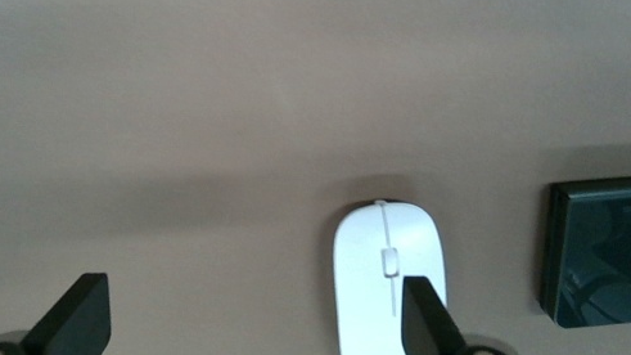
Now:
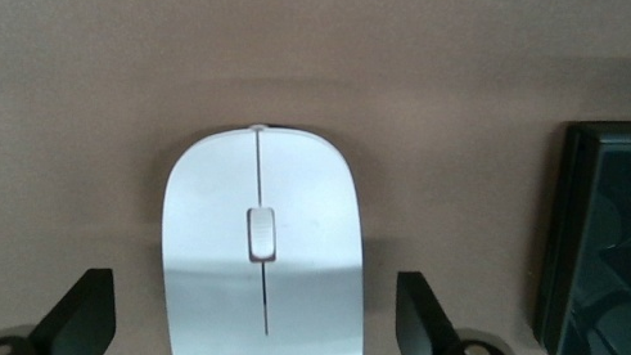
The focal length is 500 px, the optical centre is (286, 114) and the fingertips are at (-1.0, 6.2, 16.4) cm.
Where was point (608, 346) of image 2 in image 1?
[599, 310]
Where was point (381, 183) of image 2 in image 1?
[448, 226]
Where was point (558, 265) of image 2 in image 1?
[551, 267]
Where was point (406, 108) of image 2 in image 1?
[461, 183]
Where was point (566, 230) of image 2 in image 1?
[555, 245]
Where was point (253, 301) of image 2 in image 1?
[386, 298]
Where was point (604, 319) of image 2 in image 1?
[595, 294]
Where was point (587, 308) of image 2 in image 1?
[582, 288]
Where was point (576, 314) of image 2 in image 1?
[573, 293]
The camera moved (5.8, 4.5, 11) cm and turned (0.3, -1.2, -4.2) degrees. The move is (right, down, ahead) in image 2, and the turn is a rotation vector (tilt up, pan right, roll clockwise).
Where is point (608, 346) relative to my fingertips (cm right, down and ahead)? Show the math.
Same point in image 1: (599, 310)
Lens distortion: too large to triangulate
Depth ≈ 15.5 cm
Right of the camera ≈ 10.1 cm
Down from the camera ≈ 7.3 cm
From the fingertips = (right, down, depth) - fingertips = (10.1, 7.3, 15.5) - (-1.0, 6.2, 16.4) = (11.1, 1.1, -0.9) cm
Between the fingers? no
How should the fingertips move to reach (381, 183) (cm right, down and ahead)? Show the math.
Same point in image 1: (448, 226)
Lens distortion: small
Without the rotation = (448, 226) rotated by (-0.3, 1.2, 4.2) degrees = (451, 242)
Disparity in x = 451 - 381 = 70 px
Pixels from centre = 451 - 286 = 165 px
Depth = (focal length × move right - pixels from centre × move ahead) / disparity = (500 × 5.8 - 165 × 11) / 70 = (2900 - 1815) / 70 = 1085 / 70 = 15.5 cm
Right of the camera = (x - centre x) × depth / focal length = (381 - 286) × 15.5 / 500 = 2.9 cm
Down from the camera = (y - centre y) × depth / focal length = (183 - 114) × 15.5 / 500 = 2.1 cm
From the fingertips = (right, down, depth) - fingertips = (2.9, 2.1, 15.5) - (-1.0, 6.2, 16.4) = (3.9, -4.1, -0.9) cm
Between the fingers? no
